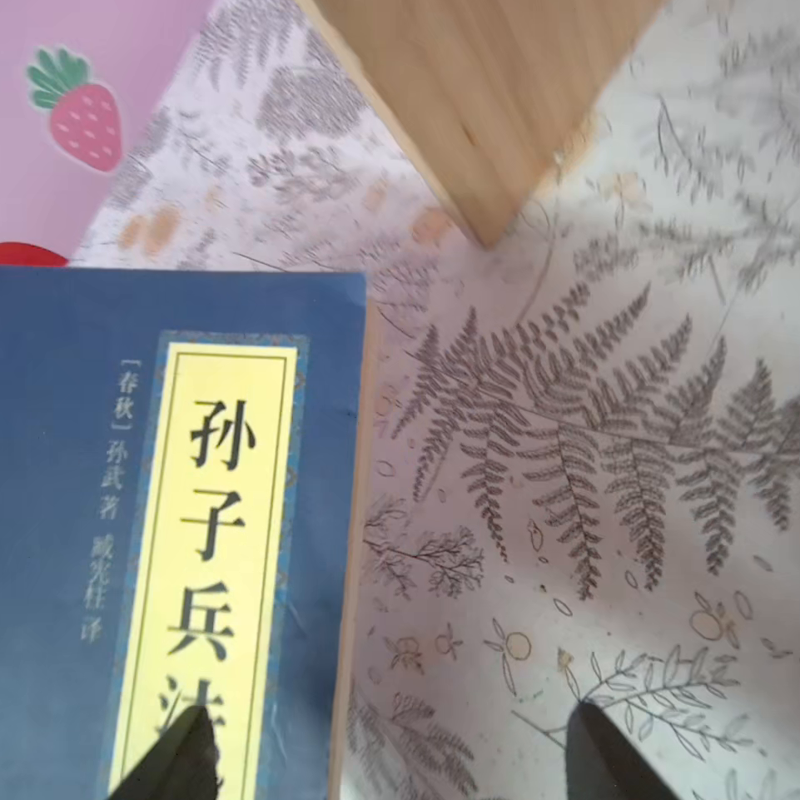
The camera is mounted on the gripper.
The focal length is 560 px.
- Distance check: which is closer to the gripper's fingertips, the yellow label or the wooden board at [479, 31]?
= yellow label
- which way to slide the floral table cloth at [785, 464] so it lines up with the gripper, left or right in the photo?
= left
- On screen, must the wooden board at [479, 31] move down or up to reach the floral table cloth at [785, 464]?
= down
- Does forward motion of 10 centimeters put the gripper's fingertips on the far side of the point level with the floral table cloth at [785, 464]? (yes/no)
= yes
